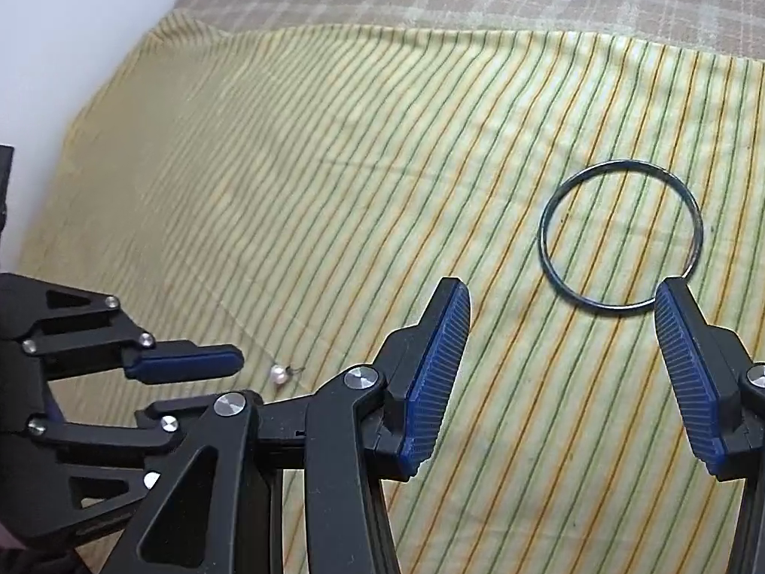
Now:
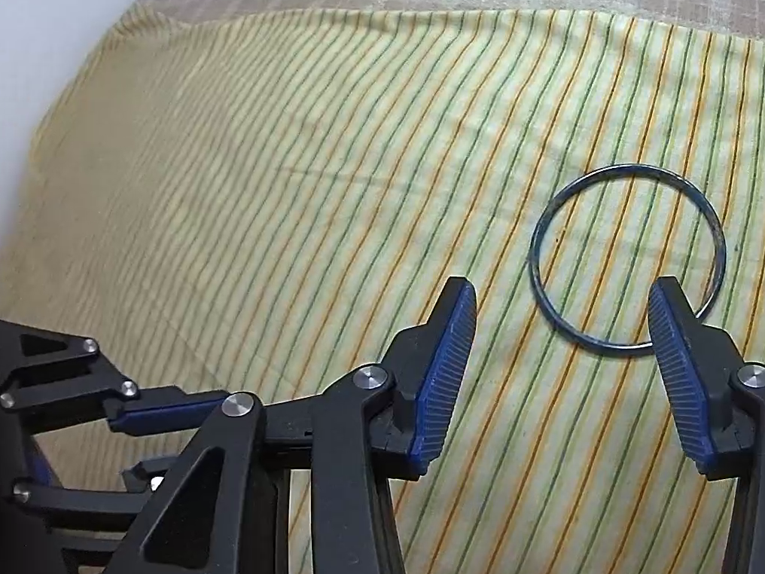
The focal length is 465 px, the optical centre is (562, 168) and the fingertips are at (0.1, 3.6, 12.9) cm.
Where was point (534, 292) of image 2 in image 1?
[542, 262]
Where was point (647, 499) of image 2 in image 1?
[633, 439]
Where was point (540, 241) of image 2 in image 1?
[548, 221]
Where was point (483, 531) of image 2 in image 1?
[489, 469]
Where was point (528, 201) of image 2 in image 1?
[539, 189]
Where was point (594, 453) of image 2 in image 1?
[587, 398]
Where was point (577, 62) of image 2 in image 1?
[582, 75]
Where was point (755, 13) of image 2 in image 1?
[739, 35]
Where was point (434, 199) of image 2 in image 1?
[459, 187]
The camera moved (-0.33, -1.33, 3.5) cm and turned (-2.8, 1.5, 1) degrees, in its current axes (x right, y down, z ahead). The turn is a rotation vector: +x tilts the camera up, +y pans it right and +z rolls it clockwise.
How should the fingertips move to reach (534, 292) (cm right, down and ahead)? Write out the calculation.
Same point in image 1: (542, 262)
Lens distortion: small
Without the rotation = (542, 262) rotated by (2.8, -1.5, -1) degrees = (531, 239)
Parallax in y = 239 - 292 = -53 px
Pixels from centre = 239 - 168 = 71 px
Depth = (focal length × move down - pixels from centre × move ahead) / parallax = (465 × (-1.33) - 71 × 3.5) / (-53) = (-618.45 - 248.5) / (-53) = -866.95 / (-53) = 16.4 cm
Right of the camera ≈ -1.0 cm
Down from the camera ≈ 4.5 cm
From the fingertips = (right, down, depth) - fingertips = (-1.0, 4.5, 16.4) - (0.1, 3.6, 12.9) = (-1.1, 0.9, 3.5) cm
Is that point where the fingertips would close? no
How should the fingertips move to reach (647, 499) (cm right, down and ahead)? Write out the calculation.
Same point in image 1: (633, 439)
Lens distortion: too large to triangulate
Estimated depth ≈ 11.9 cm
Right of the camera ≈ 2.7 cm
Down from the camera ≈ 10.5 cm
From the fingertips = (right, down, depth) - fingertips = (2.7, 10.5, 11.9) - (0.1, 3.6, 12.9) = (2.6, 6.9, -1.0) cm
Is that point where the fingertips would close? no
